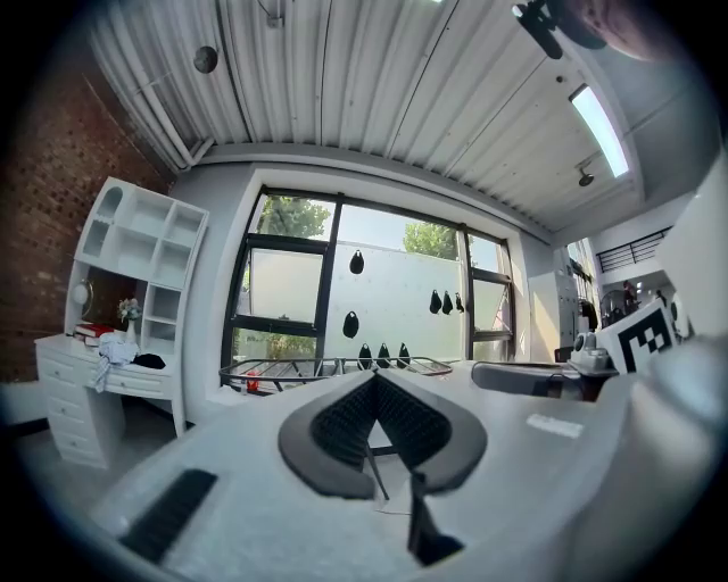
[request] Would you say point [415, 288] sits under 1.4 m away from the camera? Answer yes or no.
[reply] No
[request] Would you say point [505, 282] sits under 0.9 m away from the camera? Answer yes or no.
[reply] No
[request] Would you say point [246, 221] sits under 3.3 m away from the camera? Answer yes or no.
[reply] Yes
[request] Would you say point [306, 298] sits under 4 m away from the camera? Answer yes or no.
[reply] Yes
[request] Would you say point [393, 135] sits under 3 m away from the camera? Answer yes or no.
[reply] Yes
